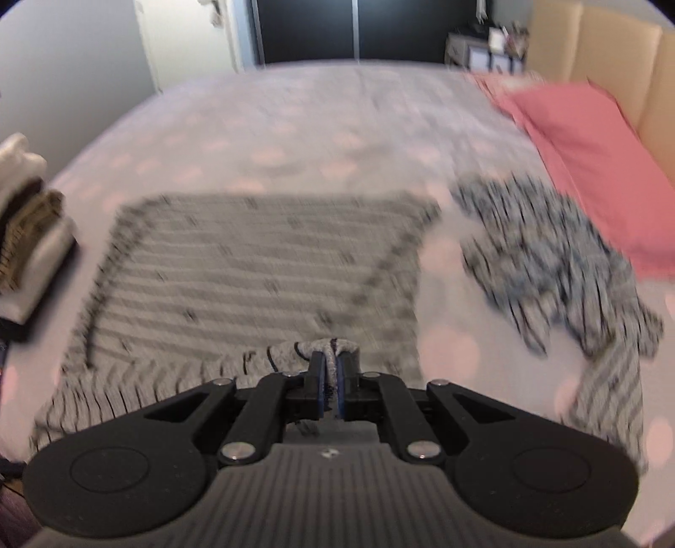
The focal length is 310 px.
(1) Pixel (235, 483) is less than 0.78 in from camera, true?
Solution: No.
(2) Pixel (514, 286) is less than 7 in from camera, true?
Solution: No.
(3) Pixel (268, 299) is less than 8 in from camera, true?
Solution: No.
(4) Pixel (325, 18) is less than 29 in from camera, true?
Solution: No.
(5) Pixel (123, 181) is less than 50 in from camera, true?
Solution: Yes.
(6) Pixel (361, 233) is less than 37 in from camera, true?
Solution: Yes.
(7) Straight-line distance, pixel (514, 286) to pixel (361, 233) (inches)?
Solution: 8.8
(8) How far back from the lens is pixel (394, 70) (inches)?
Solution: 44.6
